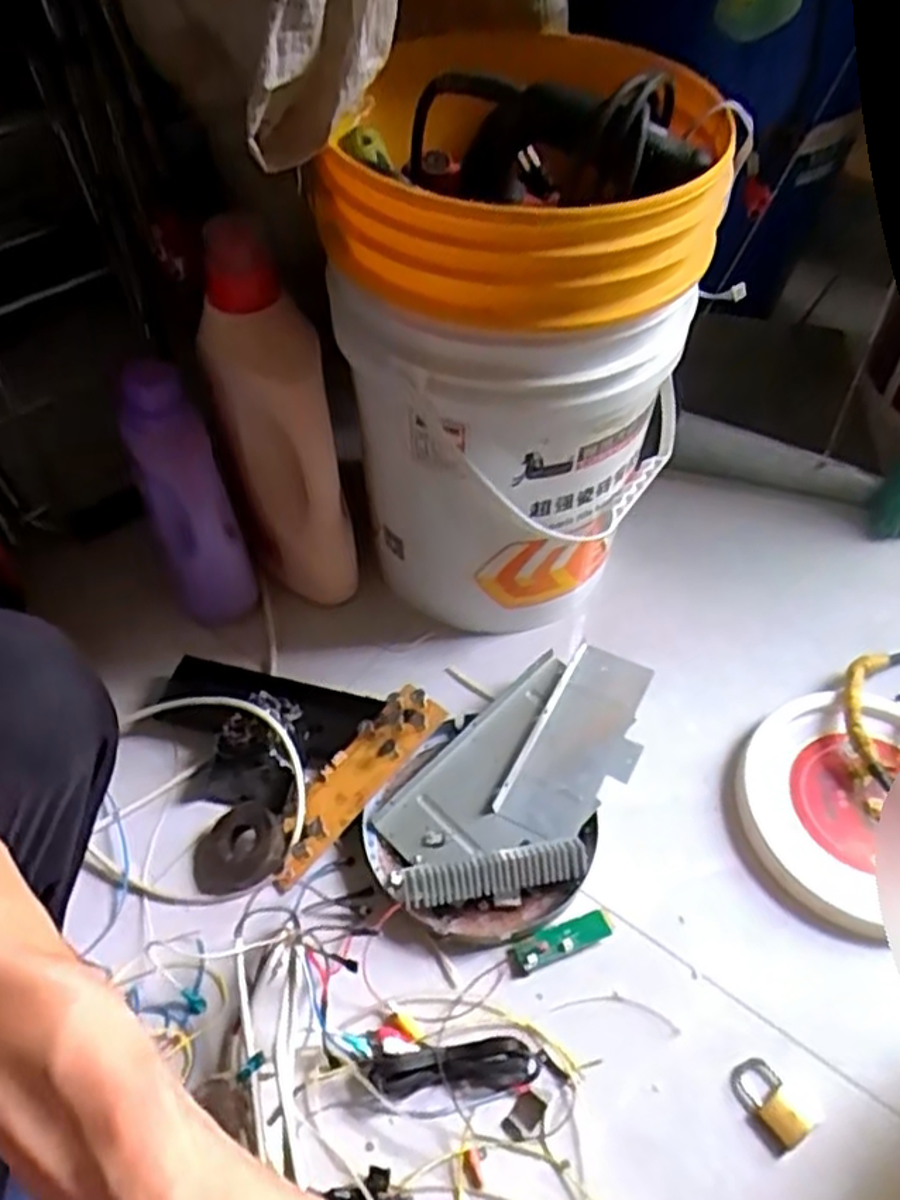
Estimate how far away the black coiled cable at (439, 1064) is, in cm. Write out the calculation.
Edges: (367, 1078), (540, 1059)
True size ≈ 13.0 cm
Size in pixels = sqrt((540 - 367)^2 + (1078 - 1059)^2) = 174 px
Focal length ≈ 860 px
Depth = focal length * true size / size in pixels = 860 * 13.0 / 174 = 64.3 cm
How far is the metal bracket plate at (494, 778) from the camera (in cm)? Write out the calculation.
Edges: (405, 903), (652, 672)
True size ≈ 30.7 cm
Size in pixels = sqrt((652 - 405)^2 + (903 - 672)^2) = 338 px
Depth = focal length * true size / size in pixels = 860 * 30.7 / 338 = 78.1 cm
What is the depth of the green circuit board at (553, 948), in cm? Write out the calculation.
Edges: (509, 964), (608, 920)
True size ≈ 9.0 cm
Size in pixels = sqrt((608 - 509)^2 + (964 - 920)^2) = 108 px
Depth = focal length * true size / size in pixels = 860 * 9.0 / 108 = 71.7 cm
